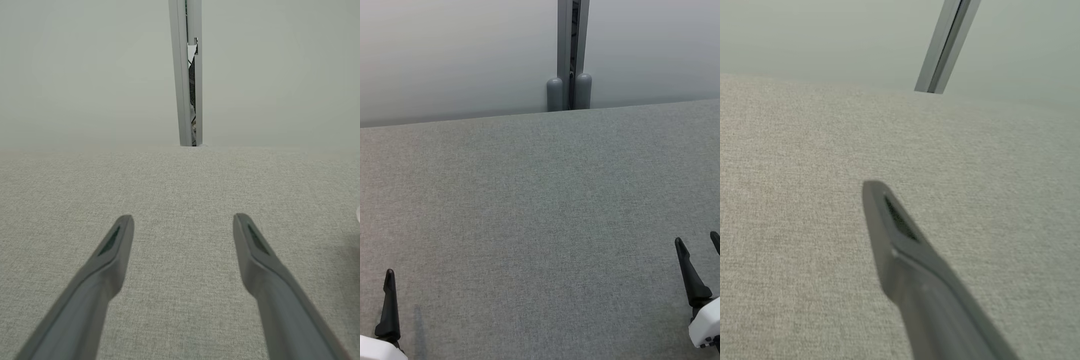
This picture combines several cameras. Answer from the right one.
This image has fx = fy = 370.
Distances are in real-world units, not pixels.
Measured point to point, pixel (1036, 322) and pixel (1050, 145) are 22 centimeters apart.
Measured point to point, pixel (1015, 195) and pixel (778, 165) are 17 centimeters apart.
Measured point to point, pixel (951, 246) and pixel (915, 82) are 56 centimeters apart.
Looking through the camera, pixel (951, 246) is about 24 centimeters away.
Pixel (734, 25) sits 58 centimeters from the camera.
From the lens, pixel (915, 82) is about 75 centimeters away.
